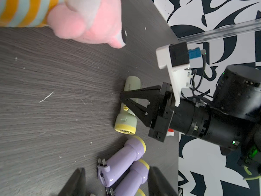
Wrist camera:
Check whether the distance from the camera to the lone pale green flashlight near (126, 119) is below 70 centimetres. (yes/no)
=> yes
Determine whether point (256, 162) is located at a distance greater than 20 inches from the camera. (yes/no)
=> no
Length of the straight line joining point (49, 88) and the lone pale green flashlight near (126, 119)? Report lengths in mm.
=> 161
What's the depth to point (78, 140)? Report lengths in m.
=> 0.236
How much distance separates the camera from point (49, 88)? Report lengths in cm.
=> 19.2
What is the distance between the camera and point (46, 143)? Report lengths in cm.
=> 18.9
